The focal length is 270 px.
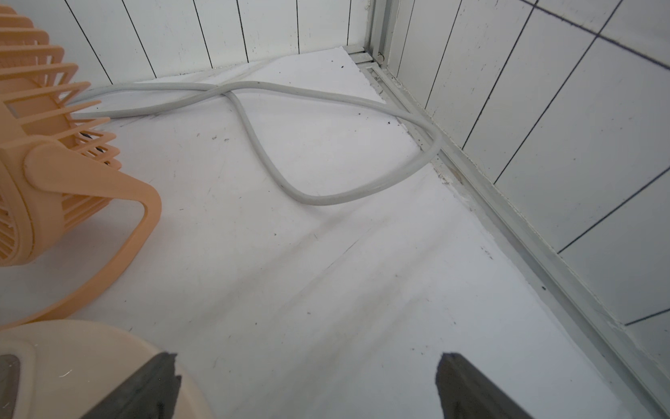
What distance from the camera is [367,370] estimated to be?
150mm

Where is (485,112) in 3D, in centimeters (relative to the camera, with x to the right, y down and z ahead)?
(14.6, -8.8, 28.0)

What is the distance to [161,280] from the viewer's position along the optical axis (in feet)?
0.562

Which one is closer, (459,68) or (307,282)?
(307,282)

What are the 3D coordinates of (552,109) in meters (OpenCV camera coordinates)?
(0.168, -0.072, 0.226)

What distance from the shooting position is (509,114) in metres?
0.258

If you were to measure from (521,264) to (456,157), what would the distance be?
0.124 metres

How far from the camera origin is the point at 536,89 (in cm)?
23.3

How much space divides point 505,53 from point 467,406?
0.877 ft

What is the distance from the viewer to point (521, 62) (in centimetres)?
23.8

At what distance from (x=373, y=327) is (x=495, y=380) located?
0.068 metres

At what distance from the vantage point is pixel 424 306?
0.175 meters

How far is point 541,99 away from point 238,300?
27.0cm

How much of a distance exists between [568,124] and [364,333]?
0.686 feet

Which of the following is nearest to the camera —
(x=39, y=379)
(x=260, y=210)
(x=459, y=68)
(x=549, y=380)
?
(x=39, y=379)

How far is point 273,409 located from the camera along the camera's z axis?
13.5cm

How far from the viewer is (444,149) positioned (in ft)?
0.968

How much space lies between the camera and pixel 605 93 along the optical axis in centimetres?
19.4

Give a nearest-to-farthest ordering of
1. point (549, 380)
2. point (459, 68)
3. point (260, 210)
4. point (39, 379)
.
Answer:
point (39, 379) → point (549, 380) → point (260, 210) → point (459, 68)

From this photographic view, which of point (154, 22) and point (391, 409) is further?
point (154, 22)

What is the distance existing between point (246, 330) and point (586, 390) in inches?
7.38

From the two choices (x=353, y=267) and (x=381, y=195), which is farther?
(x=381, y=195)

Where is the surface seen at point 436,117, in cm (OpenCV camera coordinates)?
(12.2, -10.4, 34.3)
